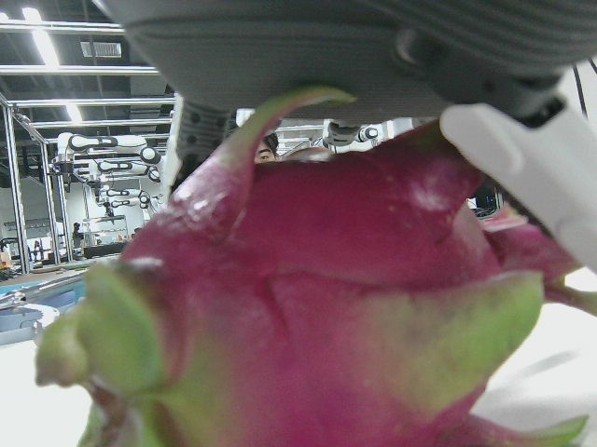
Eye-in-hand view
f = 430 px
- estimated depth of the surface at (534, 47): 3 in
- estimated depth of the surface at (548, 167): 3 in
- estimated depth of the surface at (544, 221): 3 in
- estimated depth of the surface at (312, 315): 3 in
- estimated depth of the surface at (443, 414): 3 in
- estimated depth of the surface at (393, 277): 3 in
